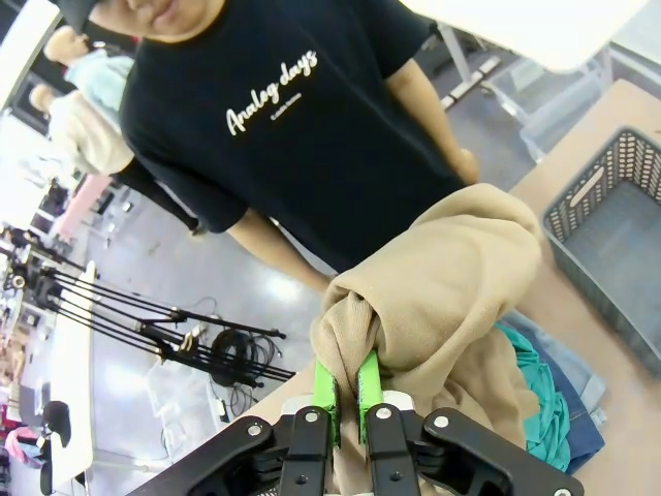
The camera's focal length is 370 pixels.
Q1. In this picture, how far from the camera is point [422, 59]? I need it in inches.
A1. Its depth is about 78.8 in.

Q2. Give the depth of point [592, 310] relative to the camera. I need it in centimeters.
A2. Around 45.6 cm.

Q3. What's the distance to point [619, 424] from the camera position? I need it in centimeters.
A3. 36.5 cm or so.

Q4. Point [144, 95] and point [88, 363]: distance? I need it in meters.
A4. I get 1.512 m.

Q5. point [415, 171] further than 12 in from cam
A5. Yep

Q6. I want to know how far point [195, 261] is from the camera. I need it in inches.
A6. About 109.5 in.

